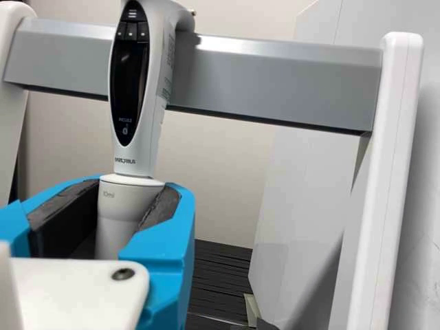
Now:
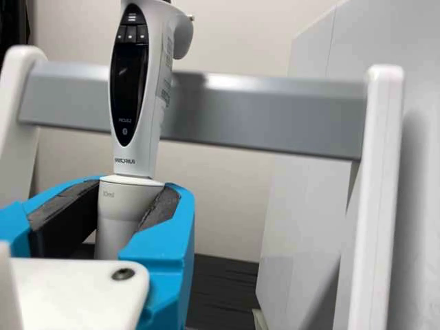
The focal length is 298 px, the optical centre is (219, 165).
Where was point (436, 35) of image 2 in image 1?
out of view
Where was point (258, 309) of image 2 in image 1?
[251, 293]
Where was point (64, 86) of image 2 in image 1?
[53, 44]
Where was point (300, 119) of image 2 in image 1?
[308, 88]
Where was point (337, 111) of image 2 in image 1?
[349, 80]
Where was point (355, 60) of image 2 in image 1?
[366, 36]
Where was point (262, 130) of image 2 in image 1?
[266, 99]
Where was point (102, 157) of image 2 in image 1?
[98, 137]
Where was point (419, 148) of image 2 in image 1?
[432, 126]
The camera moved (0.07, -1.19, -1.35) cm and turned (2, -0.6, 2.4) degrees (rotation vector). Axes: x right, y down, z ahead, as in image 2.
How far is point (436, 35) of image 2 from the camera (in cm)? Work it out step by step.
Same point in image 1: out of view, so can't triangulate
Depth ≈ 19.0 cm
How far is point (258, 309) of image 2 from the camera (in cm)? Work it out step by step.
Same point in image 1: (251, 293)
Lens distortion: small
With the camera's turn undone = (251, 293) rotated by (-2, 0.6, -2.4) degrees = (260, 304)
Shift in y = 304 - 309 = -5 px, too small to triangulate
Depth ≈ 55.6 cm
